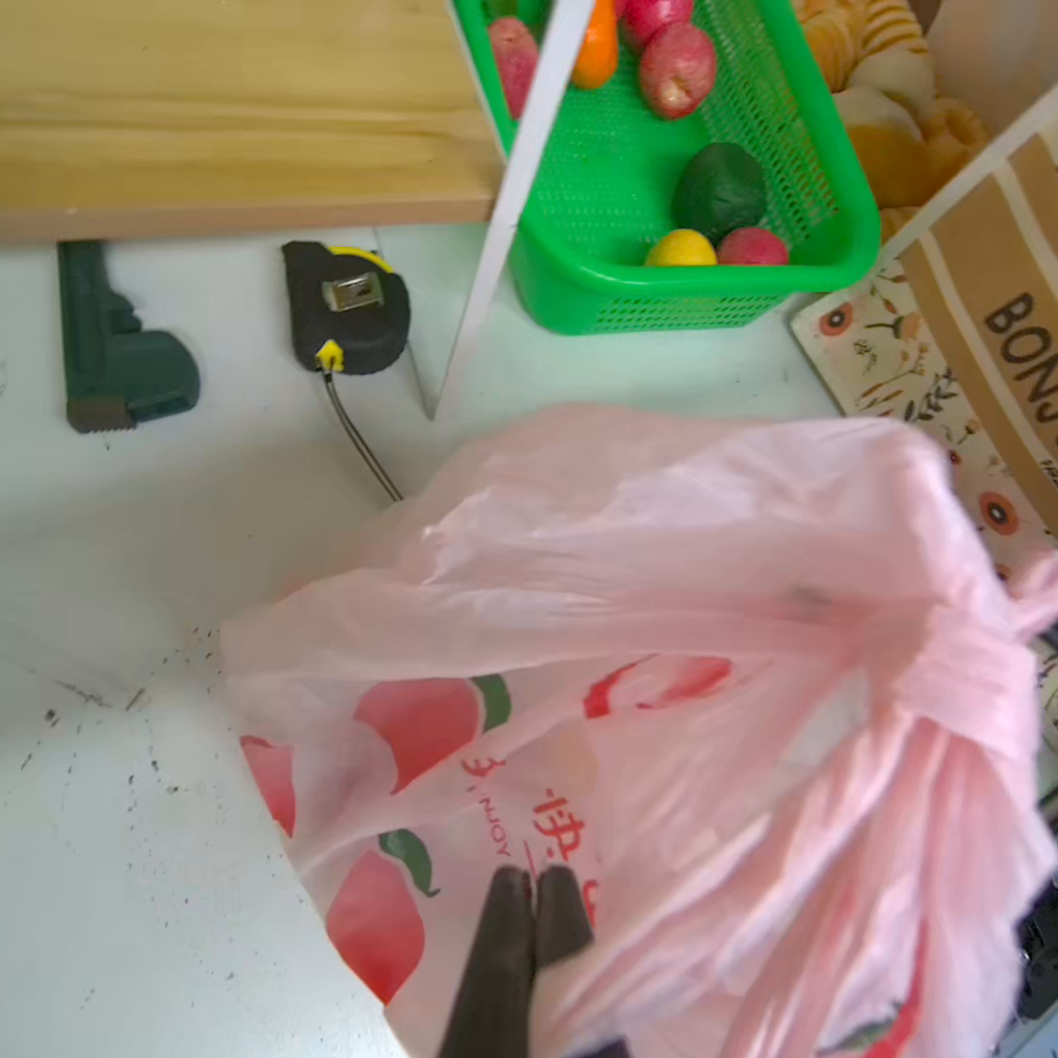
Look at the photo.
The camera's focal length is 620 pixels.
[INFO] the tape measure breadth: 67 millimetres.
[INFO] the tape measure camera distance: 355 millimetres.
